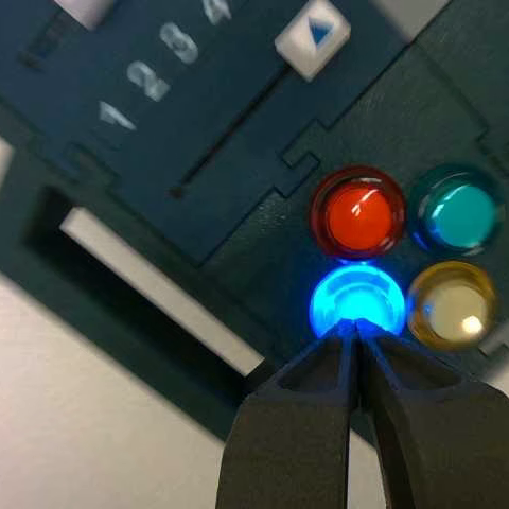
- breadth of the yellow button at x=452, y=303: 2.8 cm.
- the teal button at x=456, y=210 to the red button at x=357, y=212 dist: 3.2 cm.
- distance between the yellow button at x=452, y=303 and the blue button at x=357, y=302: 3.2 cm.
